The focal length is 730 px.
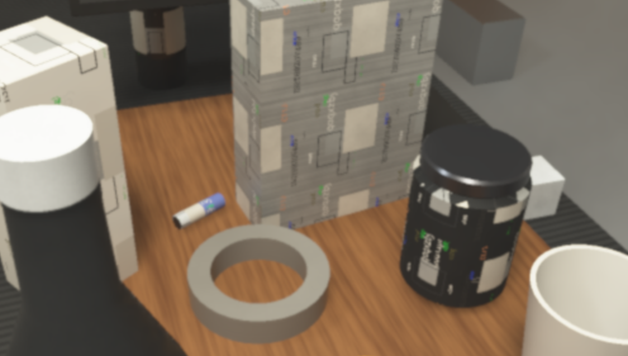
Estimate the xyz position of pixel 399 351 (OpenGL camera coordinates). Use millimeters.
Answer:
(63, -128, -537)

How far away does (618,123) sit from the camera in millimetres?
2588

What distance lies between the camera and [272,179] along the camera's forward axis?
0.604m

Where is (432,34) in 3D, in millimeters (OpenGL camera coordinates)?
(96, 116, -598)

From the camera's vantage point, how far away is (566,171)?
7.637ft

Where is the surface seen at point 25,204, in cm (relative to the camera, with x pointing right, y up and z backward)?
(-8.0, -0.7, -20.1)

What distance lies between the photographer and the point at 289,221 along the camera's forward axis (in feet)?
2.095

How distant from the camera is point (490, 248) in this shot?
536 mm

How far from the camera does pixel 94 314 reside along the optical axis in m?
0.230

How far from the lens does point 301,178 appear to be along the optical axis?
24.32 inches

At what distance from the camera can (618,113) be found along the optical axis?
2648 mm

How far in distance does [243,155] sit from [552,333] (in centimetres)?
29.7

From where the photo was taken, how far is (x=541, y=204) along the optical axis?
2.193 ft
